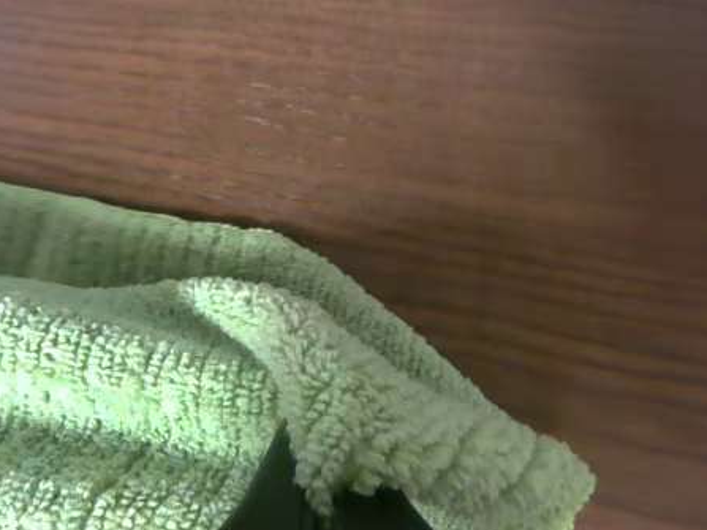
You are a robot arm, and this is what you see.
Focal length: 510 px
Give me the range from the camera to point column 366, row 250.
roughly 0.156 m

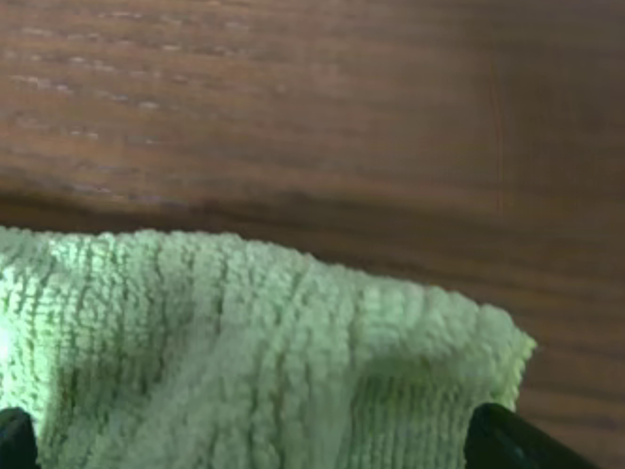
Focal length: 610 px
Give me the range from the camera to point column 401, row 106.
roughly 0.141 m

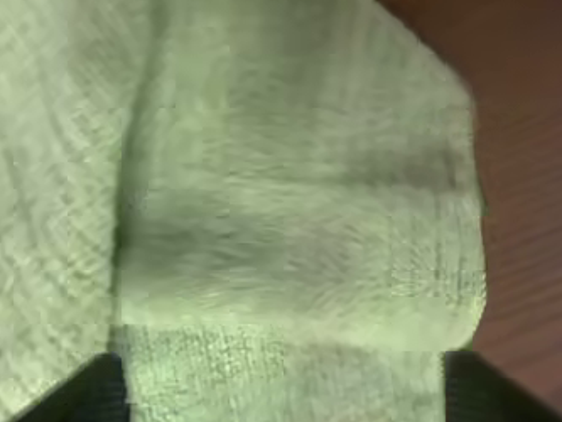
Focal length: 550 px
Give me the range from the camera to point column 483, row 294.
roughly 0.233 m

